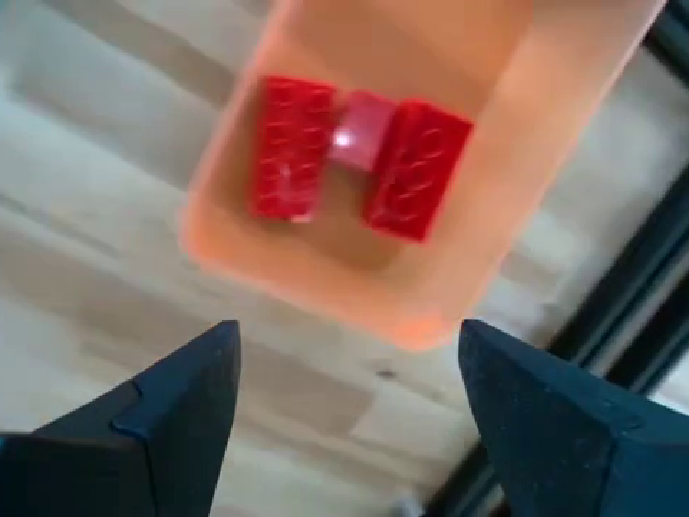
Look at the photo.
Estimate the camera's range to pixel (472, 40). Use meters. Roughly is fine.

About 0.23m

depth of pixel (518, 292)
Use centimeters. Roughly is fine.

About 29cm

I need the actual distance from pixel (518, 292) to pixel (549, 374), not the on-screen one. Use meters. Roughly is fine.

About 0.22m

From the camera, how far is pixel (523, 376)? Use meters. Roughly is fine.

About 0.08m

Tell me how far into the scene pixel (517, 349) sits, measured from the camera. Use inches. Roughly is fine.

About 4in

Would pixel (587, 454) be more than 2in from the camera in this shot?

Yes

